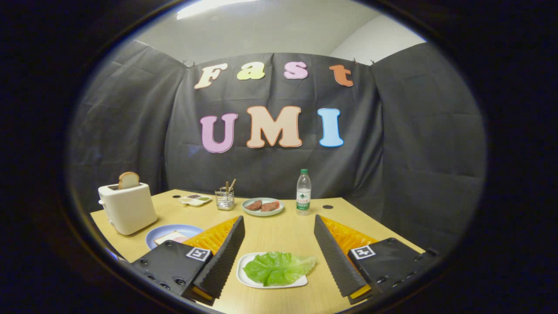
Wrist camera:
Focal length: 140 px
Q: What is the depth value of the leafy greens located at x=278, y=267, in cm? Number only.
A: 23.5
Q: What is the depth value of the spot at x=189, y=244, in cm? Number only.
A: 7.5
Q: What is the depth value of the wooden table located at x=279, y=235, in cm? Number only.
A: 43.2
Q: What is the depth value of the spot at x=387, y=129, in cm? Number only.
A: 86.3
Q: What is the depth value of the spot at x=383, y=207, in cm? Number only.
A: 84.2
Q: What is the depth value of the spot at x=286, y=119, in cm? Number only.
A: 94.1
